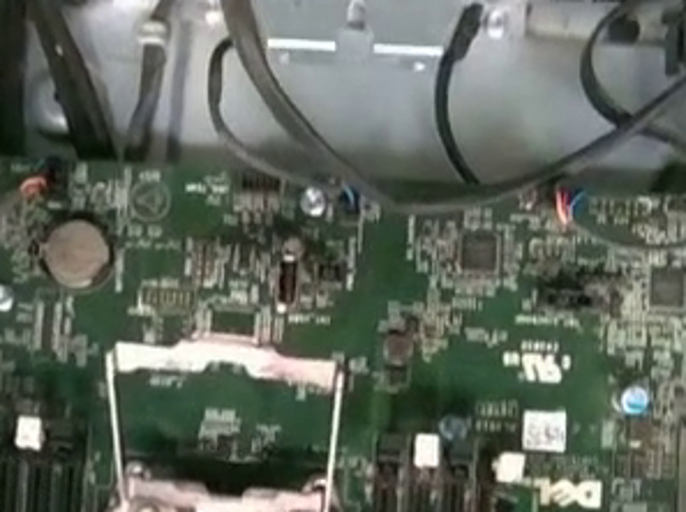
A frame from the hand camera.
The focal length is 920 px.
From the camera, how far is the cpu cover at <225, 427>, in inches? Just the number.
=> 10.8
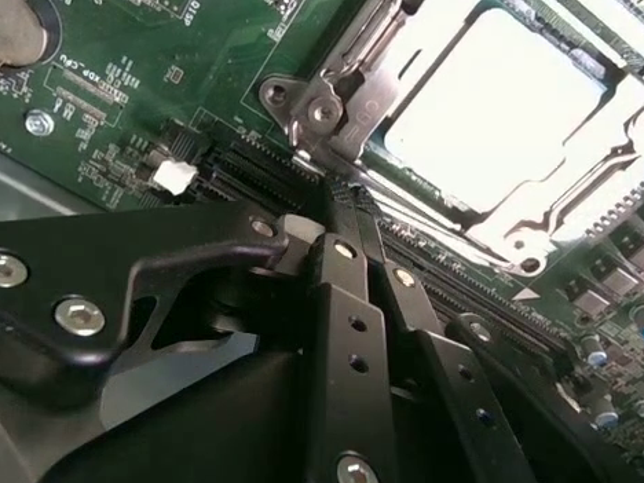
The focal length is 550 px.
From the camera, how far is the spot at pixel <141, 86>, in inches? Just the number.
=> 5.8
